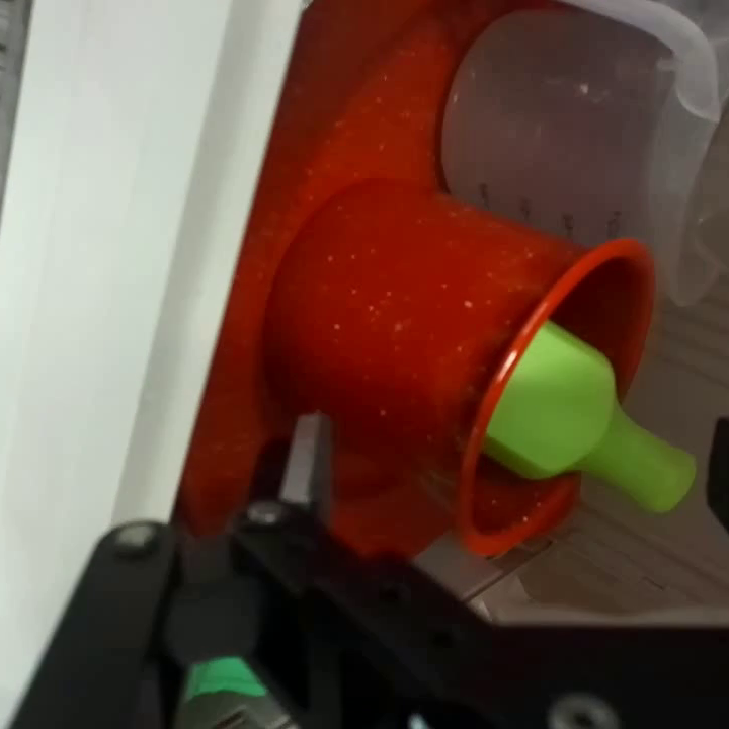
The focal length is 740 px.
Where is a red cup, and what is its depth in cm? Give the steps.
Pixel: (421, 287)
Edges: (417, 479), (484, 213)
Size in the image = √((484 − 417)² + (479 − 213)²) = 274 px
True size ≈ 7.5 cm
Distance = focal length × true size / size in the image = 740 × 7.5 / 274 = 20.3 cm
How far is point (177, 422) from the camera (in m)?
0.160
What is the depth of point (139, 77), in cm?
14.4
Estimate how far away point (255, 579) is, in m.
0.114
